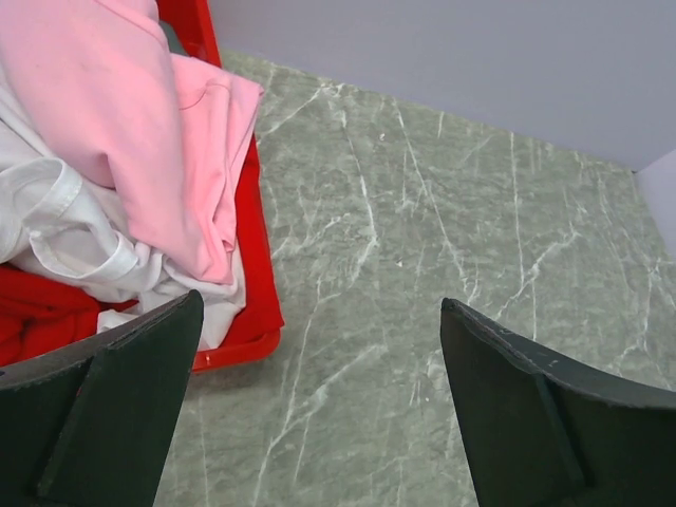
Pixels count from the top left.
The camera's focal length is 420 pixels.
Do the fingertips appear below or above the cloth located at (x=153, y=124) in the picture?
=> below
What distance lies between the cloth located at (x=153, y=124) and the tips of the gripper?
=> 8.7 inches
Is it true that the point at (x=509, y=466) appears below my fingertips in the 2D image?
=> yes
